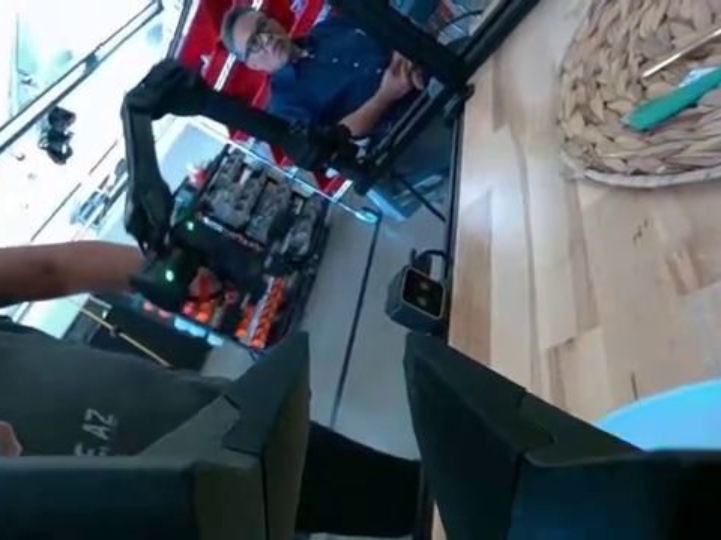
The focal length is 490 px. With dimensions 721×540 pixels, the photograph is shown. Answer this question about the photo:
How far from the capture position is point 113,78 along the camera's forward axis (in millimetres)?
3517

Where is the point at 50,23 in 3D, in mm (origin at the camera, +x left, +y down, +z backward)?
(2156, -1723, -3169)

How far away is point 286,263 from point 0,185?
7.305ft

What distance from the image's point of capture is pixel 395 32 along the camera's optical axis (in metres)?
0.68

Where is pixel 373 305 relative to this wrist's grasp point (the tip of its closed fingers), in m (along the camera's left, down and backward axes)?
(-0.062, 0.173, -2.552)

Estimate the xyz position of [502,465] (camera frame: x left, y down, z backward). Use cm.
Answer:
(-1.8, 2.6, -6.5)

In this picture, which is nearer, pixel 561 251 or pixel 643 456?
pixel 643 456

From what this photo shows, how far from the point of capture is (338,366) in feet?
8.71

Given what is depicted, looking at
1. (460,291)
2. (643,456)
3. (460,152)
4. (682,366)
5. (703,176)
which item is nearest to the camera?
(643,456)

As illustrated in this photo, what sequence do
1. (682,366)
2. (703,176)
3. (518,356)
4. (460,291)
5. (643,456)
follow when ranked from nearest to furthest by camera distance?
(643,456), (682,366), (703,176), (518,356), (460,291)

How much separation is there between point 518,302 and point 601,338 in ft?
0.27

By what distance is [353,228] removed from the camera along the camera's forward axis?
359.1cm

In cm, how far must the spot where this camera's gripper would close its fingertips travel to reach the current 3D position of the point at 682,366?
20.2

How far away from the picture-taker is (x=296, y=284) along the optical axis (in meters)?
3.69

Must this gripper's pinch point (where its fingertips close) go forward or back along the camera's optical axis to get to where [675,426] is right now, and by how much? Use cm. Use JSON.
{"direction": "forward", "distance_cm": 11.2}

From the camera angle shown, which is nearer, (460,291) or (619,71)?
(619,71)

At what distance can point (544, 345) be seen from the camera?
32.6 cm

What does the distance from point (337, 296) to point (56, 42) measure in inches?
105.66

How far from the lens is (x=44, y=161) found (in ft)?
12.09

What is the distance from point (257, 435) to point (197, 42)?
312.9cm

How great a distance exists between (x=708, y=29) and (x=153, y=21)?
3851mm

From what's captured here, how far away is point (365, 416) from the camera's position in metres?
2.14

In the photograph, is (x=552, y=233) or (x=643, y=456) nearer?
(x=643, y=456)

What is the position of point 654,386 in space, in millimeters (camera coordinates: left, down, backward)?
(-143, 57, -250)

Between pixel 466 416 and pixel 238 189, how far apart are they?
3.58 meters

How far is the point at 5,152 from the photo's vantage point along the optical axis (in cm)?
269.6

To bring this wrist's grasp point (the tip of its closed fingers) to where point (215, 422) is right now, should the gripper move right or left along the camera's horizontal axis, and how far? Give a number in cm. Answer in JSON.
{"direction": "left", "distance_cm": 1.9}
